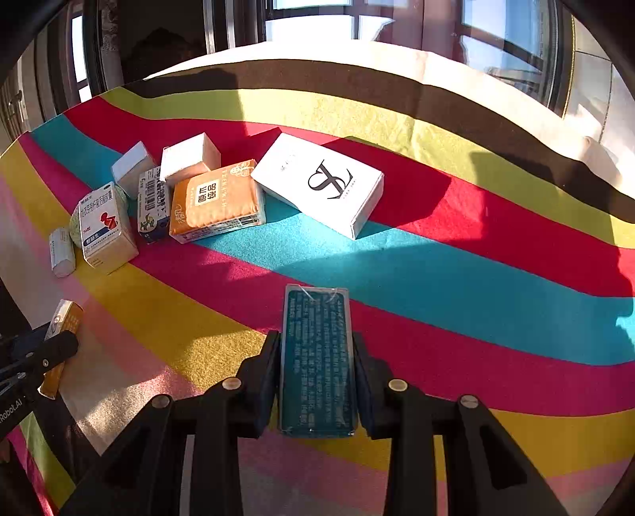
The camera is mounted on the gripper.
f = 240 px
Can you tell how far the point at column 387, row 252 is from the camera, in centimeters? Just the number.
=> 16.0
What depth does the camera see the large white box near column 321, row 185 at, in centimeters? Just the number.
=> 15.3
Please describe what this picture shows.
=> The picture shows a black gripper around a teal pack on a brightly striped cloth, with several small boxes and other small items gathered beyond it and windows in the background.
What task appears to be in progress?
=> The gripper appears to be picking up or placing a small pack on a striped cloth among other small packages.
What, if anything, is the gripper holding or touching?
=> The gripper appears to be holding a teal rectangular pack between its jaws.
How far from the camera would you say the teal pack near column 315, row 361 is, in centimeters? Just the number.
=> 9.4
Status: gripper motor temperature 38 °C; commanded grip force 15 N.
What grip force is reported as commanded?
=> 15 N
